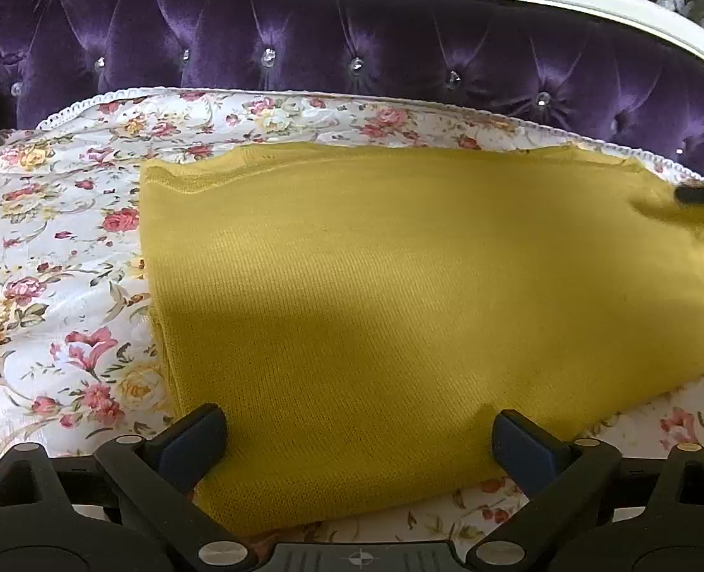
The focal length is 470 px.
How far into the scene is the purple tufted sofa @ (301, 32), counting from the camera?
Depth: 16.6 inches.
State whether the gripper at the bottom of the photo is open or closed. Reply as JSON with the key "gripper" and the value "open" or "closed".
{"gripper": "open"}
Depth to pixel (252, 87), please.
I'd estimate 17.6 inches.
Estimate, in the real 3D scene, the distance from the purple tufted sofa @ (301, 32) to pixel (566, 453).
Looks like 17.7 inches.
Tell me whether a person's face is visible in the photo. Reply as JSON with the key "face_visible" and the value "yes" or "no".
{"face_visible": "no"}
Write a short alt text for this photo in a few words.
Gripper over yellow knit fabric on floral cloth
